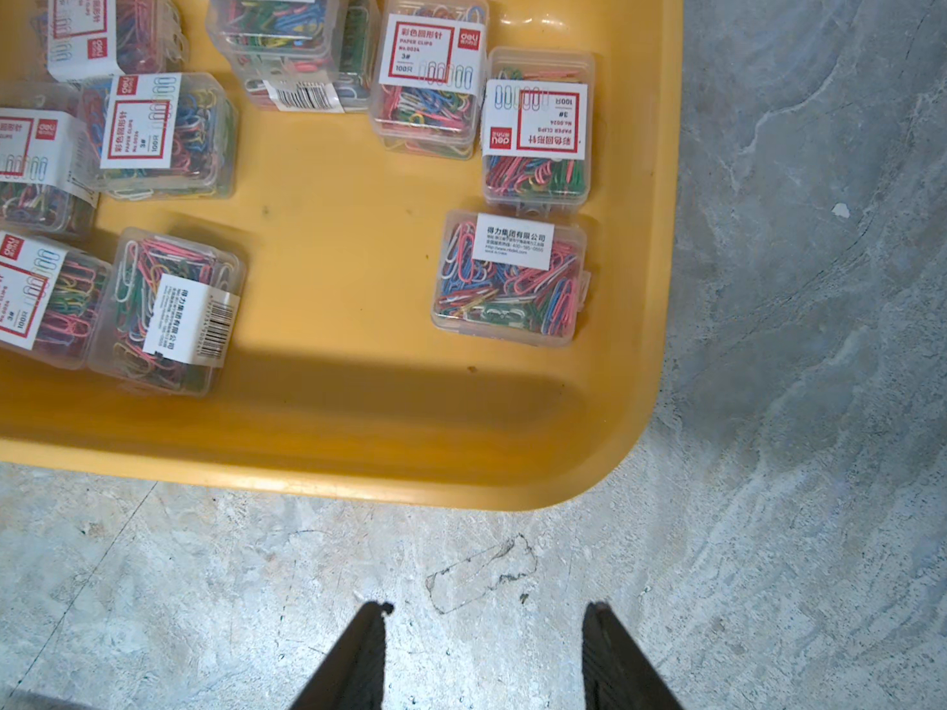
Relative to my fingertips, how far to the side is the yellow plastic tray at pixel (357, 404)? Reply in plain English.
Close to 6.3 cm to the left.
What's the approach distance from the fingertips to the yellow plastic tray? Reply in plain English.
13.3 cm in the pointing direction.
